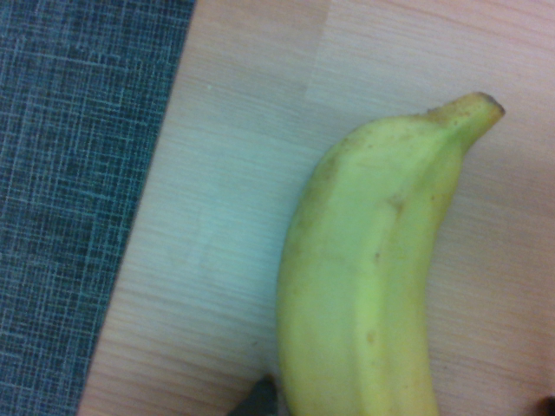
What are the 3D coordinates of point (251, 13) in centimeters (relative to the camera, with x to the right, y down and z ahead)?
(-0.8, -5.3, 14.8)

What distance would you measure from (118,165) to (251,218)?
19.67 inches

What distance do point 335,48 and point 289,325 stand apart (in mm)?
77

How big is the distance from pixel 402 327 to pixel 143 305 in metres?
0.071

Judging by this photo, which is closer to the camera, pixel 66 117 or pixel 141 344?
pixel 141 344

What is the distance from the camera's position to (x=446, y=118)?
0.127 m

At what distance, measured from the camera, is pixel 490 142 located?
0.466 ft

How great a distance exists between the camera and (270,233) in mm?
145

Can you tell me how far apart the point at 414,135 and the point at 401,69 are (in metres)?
0.032

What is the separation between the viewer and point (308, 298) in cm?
11.4

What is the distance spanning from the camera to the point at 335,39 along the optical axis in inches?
5.77

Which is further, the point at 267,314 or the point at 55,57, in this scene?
the point at 55,57

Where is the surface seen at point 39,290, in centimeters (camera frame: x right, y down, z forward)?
(-27.5, 10.1, 60.8)

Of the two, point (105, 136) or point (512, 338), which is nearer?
point (512, 338)

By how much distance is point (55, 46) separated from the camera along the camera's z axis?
619 mm

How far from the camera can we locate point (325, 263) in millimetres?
113

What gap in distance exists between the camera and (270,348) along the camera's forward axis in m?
0.144

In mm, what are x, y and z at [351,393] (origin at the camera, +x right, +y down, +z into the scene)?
(15, 38, 107)

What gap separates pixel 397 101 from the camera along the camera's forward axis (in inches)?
5.72

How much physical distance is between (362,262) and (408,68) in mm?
63

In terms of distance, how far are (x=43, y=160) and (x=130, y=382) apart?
0.534 meters
